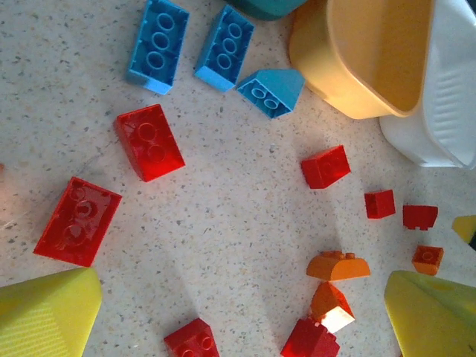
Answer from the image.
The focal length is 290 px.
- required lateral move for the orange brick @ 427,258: right
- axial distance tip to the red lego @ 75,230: 7cm
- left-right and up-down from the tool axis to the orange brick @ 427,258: 26cm to the right; 21cm down
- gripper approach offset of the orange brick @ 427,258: 24cm
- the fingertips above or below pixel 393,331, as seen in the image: above
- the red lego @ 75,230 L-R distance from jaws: 10cm to the left
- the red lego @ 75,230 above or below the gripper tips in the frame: above
